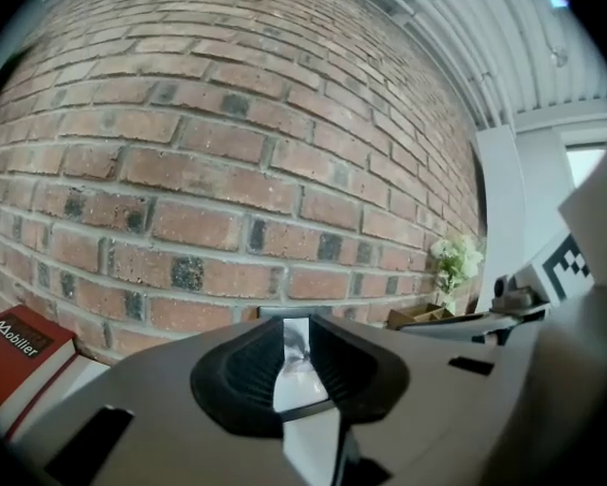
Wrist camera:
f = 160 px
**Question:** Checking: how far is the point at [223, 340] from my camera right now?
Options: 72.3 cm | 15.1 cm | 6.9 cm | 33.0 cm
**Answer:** 6.9 cm

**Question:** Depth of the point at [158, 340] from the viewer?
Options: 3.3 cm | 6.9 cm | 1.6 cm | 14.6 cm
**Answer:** 14.6 cm

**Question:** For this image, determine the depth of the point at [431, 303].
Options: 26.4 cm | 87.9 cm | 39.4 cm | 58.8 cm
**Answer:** 39.4 cm

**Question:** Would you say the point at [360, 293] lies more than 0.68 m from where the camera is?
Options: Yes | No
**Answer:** No

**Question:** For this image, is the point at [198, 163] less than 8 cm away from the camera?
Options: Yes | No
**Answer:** No

